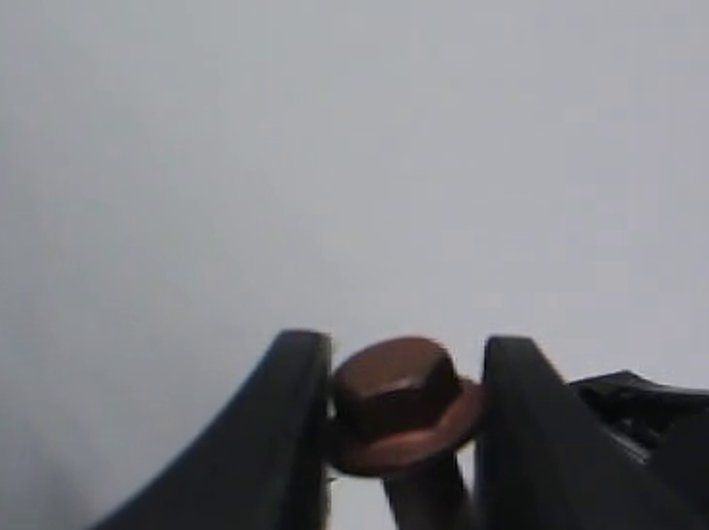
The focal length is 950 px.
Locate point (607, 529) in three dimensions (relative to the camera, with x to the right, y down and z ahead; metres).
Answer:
(0.020, 0.021, 0.078)

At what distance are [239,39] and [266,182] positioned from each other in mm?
92

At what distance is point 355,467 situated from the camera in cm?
11.6

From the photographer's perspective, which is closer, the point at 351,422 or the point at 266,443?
the point at 266,443

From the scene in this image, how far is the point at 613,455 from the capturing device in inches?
3.57

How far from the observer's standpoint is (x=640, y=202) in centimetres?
56.0

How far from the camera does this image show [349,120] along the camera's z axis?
1.930ft

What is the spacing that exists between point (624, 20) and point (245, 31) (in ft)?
0.758

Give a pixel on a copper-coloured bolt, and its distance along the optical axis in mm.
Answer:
(403, 405), 115 mm

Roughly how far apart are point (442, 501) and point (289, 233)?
19.49 inches

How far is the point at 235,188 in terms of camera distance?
2.022ft

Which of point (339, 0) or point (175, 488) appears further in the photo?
point (339, 0)

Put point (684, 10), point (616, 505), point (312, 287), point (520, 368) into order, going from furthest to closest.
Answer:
point (312, 287) > point (684, 10) > point (520, 368) > point (616, 505)

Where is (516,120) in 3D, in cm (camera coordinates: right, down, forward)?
(9.7, -8.6, 56.5)

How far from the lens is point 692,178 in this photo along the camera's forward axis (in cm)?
54.9

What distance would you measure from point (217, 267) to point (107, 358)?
0.104 m

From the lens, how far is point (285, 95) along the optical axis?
1.948ft

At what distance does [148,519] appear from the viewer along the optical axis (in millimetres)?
81
